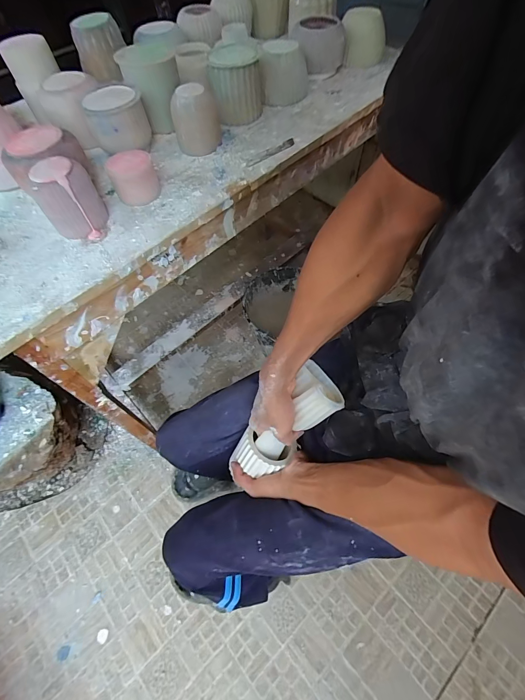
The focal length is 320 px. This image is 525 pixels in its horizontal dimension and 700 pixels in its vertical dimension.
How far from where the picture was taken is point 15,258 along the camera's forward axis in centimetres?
43.7

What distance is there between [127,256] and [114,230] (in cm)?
6.2

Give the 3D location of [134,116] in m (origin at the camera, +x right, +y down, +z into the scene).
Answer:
(-0.193, -0.352, 0.476)

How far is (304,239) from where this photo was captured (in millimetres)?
1284

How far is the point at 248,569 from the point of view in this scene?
444 millimetres

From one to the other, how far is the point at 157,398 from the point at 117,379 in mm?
166

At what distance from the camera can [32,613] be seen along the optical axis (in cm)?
83.8

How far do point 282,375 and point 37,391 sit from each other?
27.04 inches

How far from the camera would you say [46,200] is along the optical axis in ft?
1.30

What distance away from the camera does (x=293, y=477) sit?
454mm

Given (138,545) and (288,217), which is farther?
(288,217)

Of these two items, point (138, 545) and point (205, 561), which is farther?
point (138, 545)

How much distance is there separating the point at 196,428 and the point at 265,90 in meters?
0.61

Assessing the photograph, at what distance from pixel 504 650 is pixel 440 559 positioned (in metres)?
0.85

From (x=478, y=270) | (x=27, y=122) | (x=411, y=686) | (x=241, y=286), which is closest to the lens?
(x=478, y=270)

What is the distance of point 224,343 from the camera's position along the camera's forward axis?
1.22 metres

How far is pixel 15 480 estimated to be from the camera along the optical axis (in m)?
0.72

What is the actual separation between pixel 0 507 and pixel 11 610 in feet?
0.92

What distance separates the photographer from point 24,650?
799mm

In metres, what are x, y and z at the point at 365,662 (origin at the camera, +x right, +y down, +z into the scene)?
(0.247, 0.747, 0.756)

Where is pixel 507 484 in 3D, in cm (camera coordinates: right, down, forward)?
(14.9, 8.2, 19.3)

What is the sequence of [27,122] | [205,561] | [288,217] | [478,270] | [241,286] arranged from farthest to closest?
[288,217] → [241,286] → [27,122] → [205,561] → [478,270]

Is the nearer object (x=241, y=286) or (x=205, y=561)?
(x=205, y=561)
